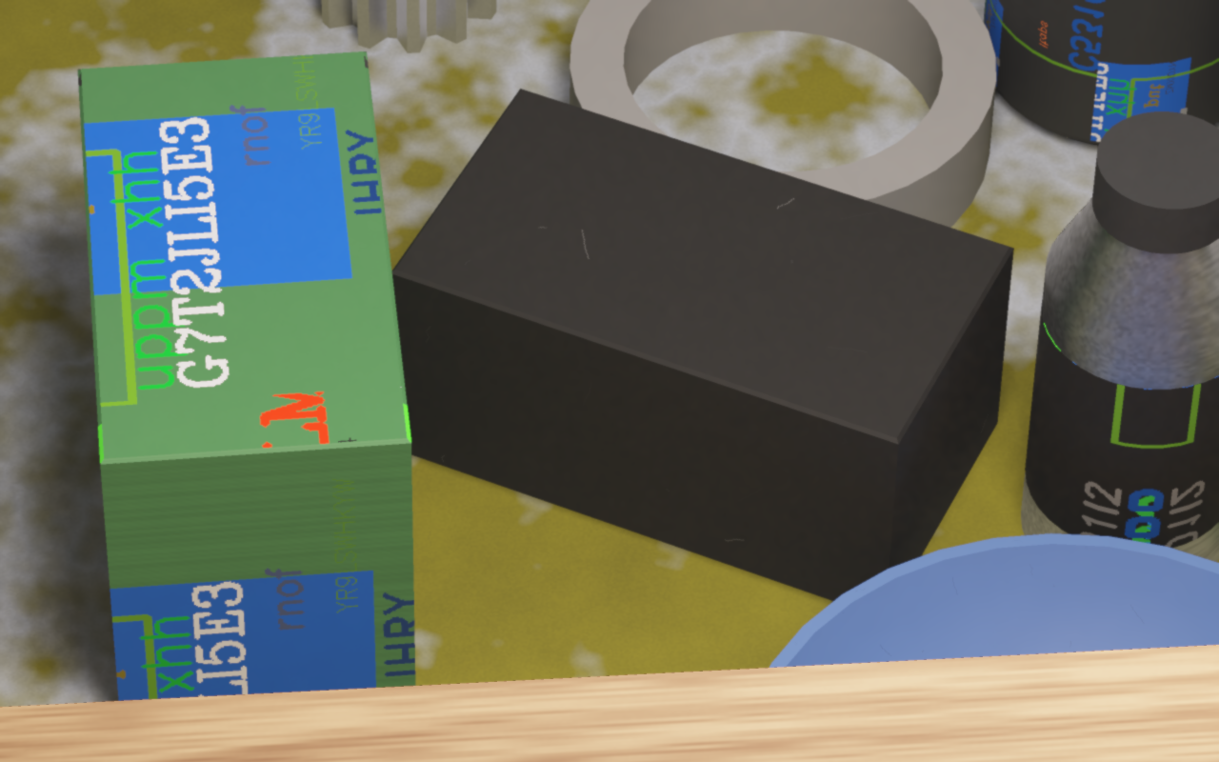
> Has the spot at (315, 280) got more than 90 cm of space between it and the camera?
Yes
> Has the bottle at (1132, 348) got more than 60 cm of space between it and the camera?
Yes
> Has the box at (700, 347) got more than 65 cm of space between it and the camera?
Yes
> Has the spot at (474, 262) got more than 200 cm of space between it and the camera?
No
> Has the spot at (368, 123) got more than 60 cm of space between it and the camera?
Yes
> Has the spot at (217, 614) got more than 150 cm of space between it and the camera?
No
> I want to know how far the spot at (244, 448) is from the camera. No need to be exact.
Approx. 111 cm
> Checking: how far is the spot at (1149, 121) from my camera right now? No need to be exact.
Approx. 114 cm
